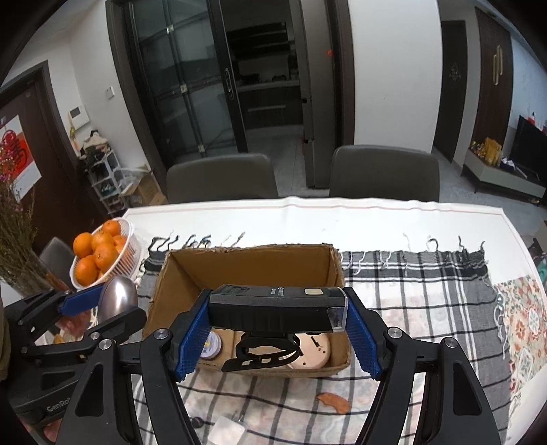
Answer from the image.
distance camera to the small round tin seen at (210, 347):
11 inches
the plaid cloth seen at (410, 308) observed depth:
12 inches
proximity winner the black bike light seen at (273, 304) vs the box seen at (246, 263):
the black bike light
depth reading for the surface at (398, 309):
13 inches
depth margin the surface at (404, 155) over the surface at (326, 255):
10 inches
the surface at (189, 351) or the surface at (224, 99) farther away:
the surface at (224, 99)
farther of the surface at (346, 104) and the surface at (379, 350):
the surface at (346, 104)
